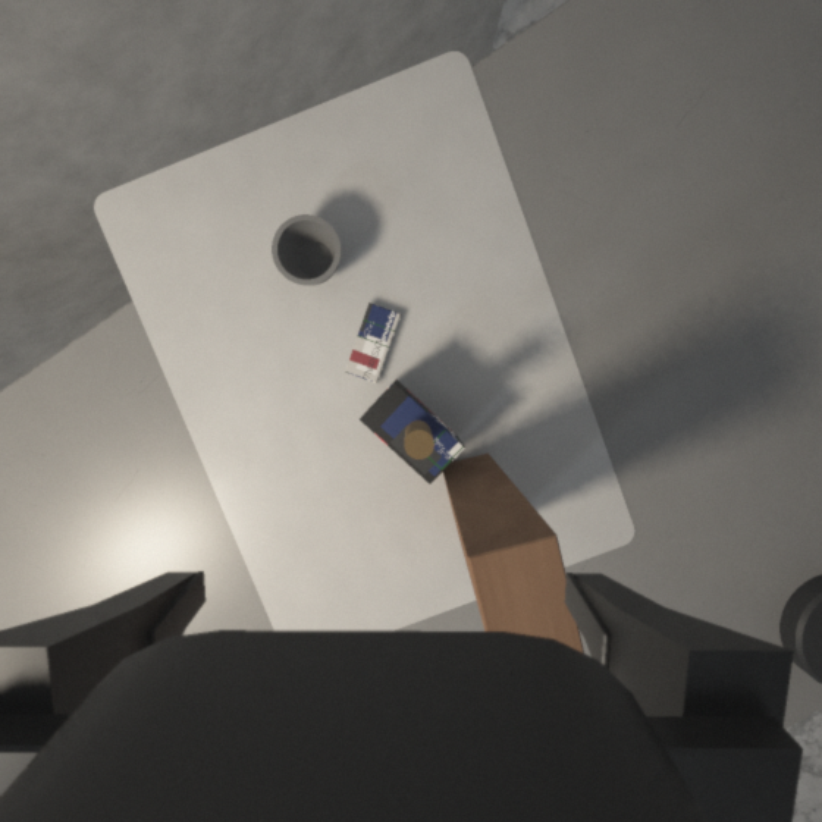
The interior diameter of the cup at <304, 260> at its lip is 4 centimetres.
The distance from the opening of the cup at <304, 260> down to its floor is 3 centimetres.
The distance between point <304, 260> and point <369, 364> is 9 centimetres.
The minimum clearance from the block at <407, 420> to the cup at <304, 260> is 8 centimetres.
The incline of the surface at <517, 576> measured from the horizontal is 0°.
